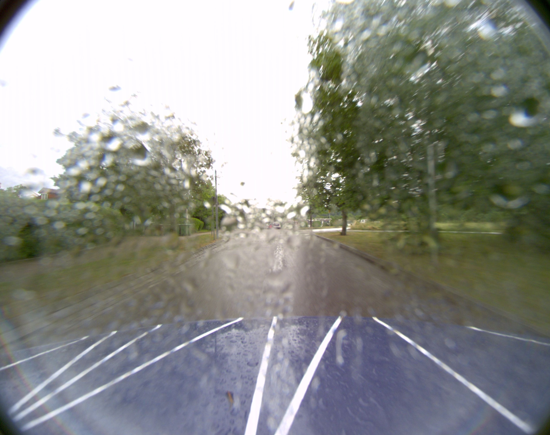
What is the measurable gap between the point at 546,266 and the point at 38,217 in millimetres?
16818

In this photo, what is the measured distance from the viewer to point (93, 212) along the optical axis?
9880mm

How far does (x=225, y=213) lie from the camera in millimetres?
39367

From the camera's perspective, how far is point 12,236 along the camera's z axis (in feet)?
21.7

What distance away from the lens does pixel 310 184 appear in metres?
14.5

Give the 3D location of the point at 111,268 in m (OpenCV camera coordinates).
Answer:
(-4.74, 1.41, 5.57)

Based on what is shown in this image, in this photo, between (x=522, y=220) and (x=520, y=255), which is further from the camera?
(x=522, y=220)

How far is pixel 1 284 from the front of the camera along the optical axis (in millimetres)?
4979

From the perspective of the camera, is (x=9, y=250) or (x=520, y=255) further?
(x=520, y=255)

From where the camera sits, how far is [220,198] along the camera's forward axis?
3615 cm

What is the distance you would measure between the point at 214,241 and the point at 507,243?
14.9m

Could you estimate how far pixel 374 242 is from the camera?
11.1 meters

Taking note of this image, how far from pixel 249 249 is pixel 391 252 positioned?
6649 mm

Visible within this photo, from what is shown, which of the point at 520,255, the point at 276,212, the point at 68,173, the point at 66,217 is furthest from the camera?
the point at 276,212

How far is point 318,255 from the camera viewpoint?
26.6ft

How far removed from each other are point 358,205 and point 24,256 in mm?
12556

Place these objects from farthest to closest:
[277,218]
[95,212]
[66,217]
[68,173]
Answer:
[277,218] → [68,173] → [95,212] → [66,217]

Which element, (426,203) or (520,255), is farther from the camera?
(520,255)

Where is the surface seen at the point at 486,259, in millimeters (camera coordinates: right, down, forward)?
(7109, 1332, 6524)

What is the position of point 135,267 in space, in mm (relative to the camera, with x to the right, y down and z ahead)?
(-4173, 1420, 5720)

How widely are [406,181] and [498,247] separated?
6124 millimetres

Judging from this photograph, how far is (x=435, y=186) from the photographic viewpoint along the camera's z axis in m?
4.81

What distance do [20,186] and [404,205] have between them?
179 feet
